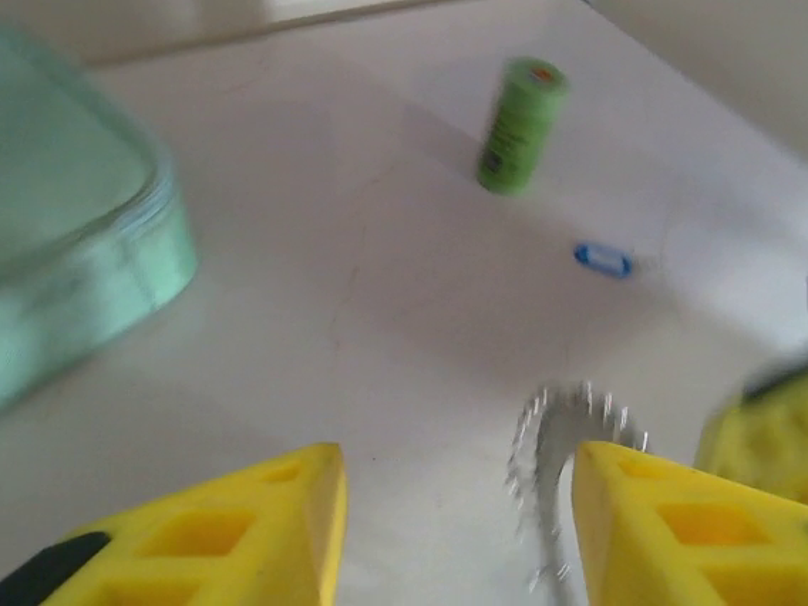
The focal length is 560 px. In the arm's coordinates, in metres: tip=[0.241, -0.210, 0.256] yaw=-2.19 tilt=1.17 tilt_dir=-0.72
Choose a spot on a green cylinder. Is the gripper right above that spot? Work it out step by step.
Green cylinder: pixel (532, 94)
Going straight down, the gripper lands: below the picture
Gap right in the picture ≈ 0.088 m
Gap up in the picture ≈ 0.332 m
Picture right, in the arm's axes = (cos(yaw), sin(yaw)) = (cos(-2.19), sin(-2.19)) = (-0.580, -0.814)
Picture up, in the arm's axes = (-sin(yaw), cos(yaw)) = (0.814, -0.580)
Move = gap right * picture right + gap up * picture up = 0.088 * (-0.580, -0.814) + 0.332 * (0.814, -0.580) = (0.219, -0.264) m
New position = tip + move = (0.241, -0.210) + (0.219, -0.264) = (0.460, -0.474) m
Length of the move = sqrt(0.219^2 + (-0.264)^2) = 0.343 m
Lined up (within 0.02 m)? 0.343 >= 0.02, so no
